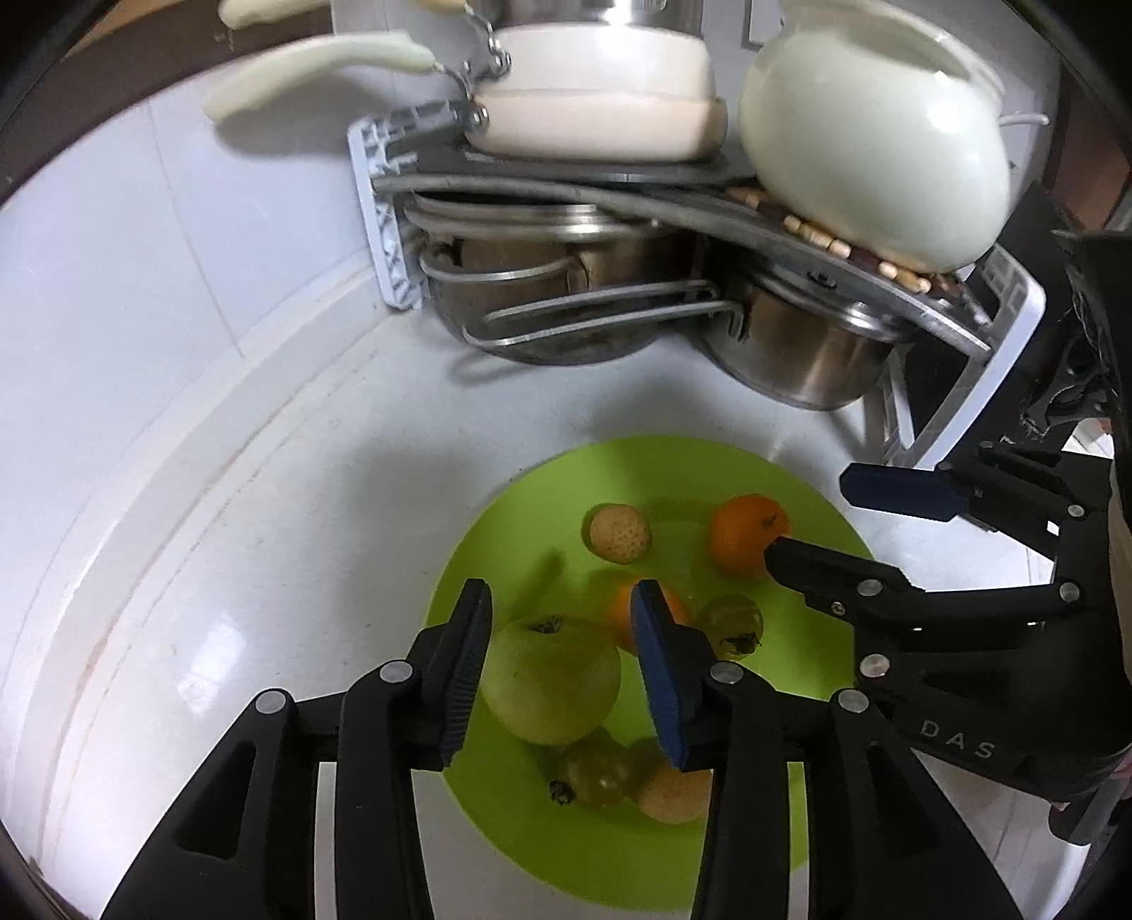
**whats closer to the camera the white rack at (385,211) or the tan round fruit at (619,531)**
That would be the tan round fruit.

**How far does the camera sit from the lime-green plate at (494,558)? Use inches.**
Approximately 7.3 inches.

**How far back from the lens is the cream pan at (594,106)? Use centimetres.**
Approximately 15.7 centimetres.

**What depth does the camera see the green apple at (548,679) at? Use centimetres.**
I'd estimate 12.7 centimetres.

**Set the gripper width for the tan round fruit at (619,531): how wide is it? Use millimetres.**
Close to 27 millimetres.

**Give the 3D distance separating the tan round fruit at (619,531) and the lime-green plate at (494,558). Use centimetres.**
~5.5 centimetres

